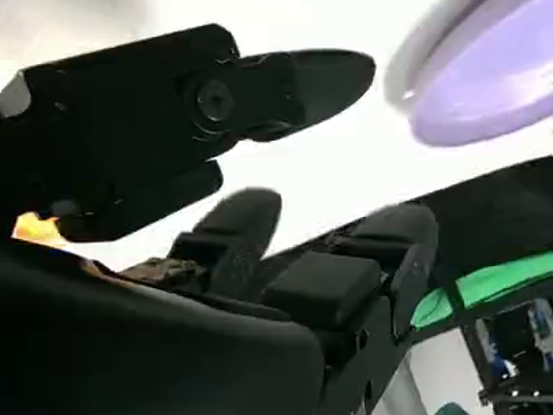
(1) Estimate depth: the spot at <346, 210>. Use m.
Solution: Approximately 0.557m.
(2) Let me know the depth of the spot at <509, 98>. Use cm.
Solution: Approximately 37.7cm.
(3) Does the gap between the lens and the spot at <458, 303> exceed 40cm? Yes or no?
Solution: Yes.
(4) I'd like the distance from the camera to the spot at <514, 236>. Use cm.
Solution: Approximately 90.5cm.
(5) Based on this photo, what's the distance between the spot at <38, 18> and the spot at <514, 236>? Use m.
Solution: Approximately 0.877m.
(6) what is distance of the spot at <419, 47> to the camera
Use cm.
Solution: Approximately 28.9cm.
